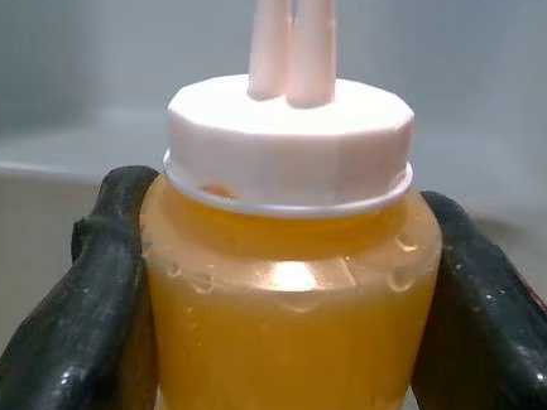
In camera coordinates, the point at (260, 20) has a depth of 6.2 centimetres.
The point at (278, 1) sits 6.1 centimetres from the camera.
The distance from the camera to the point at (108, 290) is 6.0 centimetres.
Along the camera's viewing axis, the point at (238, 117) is 6.0 centimetres out.
